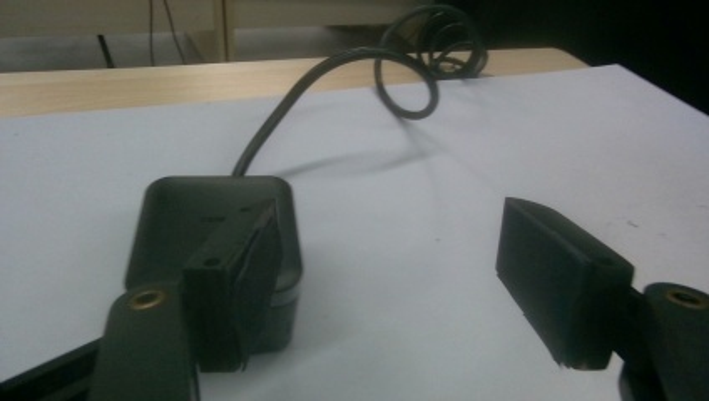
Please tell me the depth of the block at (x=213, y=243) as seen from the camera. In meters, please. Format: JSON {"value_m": 0.078}
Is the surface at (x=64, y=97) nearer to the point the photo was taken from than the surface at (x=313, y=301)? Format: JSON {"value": false}
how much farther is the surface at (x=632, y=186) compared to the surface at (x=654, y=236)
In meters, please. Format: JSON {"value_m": 0.043}
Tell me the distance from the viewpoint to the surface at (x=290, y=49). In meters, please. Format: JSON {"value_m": 1.663}
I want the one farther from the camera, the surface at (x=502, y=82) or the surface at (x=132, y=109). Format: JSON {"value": "surface at (x=502, y=82)"}
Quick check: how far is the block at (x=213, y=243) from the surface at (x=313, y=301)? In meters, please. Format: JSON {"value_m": 0.121}
